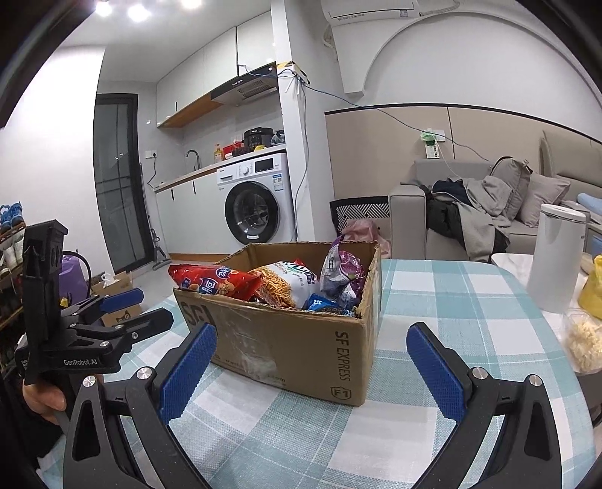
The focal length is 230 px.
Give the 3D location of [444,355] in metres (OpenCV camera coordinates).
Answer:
(0.051, 0.037, 0.073)

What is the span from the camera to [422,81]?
1360mm

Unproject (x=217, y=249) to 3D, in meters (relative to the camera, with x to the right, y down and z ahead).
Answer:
(-0.934, -0.101, 2.152)

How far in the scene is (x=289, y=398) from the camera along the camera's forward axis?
0.588 ft

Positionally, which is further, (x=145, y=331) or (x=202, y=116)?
(x=202, y=116)

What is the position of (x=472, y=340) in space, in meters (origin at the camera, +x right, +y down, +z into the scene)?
(0.180, 0.091, 0.201)

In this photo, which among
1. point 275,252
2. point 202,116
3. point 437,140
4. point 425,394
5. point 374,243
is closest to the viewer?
point 425,394

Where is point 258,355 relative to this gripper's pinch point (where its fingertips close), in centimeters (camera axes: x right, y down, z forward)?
(-4.5, 4.2, 4.7)

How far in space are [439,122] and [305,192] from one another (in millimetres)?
1285

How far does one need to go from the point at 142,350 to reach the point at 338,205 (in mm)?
1918

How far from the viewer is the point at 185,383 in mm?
69

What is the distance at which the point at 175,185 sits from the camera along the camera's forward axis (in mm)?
2111

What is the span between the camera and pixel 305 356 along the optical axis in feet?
0.503

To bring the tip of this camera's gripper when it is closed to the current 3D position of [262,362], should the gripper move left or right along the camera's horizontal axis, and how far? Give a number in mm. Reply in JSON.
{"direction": "left", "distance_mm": 43}

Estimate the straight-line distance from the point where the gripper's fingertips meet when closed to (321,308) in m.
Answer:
0.063

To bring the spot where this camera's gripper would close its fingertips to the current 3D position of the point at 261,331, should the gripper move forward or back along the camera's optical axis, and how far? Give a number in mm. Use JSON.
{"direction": "forward", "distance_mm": 31}

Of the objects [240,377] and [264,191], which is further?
[264,191]

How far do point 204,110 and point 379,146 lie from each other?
201.7cm

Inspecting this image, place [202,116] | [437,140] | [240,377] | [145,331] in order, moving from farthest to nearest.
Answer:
[202,116] > [437,140] > [240,377] > [145,331]

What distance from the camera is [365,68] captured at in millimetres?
1427

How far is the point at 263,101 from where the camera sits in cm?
194.2

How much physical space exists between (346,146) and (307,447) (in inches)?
81.96

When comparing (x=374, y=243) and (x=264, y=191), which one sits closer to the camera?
(x=374, y=243)

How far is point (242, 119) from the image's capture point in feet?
6.858

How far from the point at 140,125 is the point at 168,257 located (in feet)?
5.632

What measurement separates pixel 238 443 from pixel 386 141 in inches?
80.53

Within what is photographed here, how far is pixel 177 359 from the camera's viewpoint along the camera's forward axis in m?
0.070
